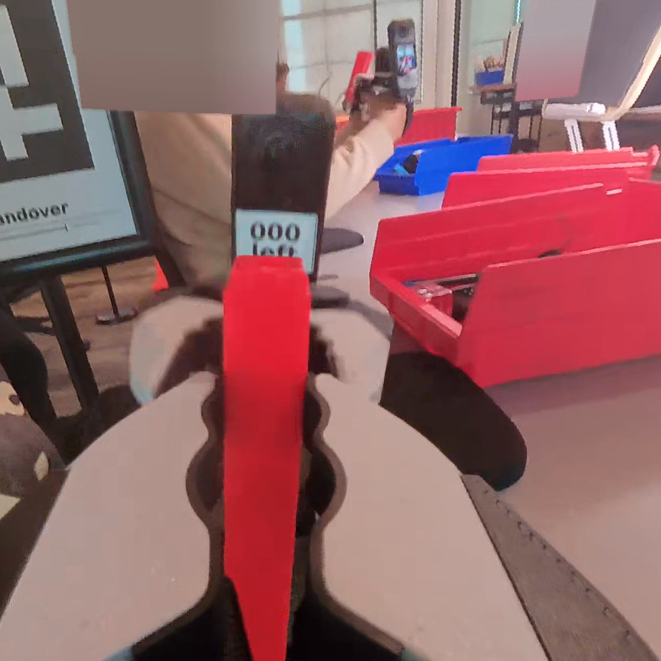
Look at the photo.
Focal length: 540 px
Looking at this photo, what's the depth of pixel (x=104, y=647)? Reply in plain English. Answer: From the viewpoint of this photo, pixel (x=104, y=647) is 58 millimetres away.
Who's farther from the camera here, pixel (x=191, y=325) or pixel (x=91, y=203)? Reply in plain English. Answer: Checking pixel (x=191, y=325) against pixel (x=91, y=203), the farther from the camera turns out to be pixel (x=91, y=203).
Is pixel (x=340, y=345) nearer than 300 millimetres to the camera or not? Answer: yes
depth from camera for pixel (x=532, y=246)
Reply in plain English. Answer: The range from the camera to pixel (x=532, y=246) is 642 millimetres.
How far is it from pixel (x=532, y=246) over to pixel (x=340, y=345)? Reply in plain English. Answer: The distance from pixel (x=532, y=246) to pixel (x=340, y=345) is 522 millimetres.
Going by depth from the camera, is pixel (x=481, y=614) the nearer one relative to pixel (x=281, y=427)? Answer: yes
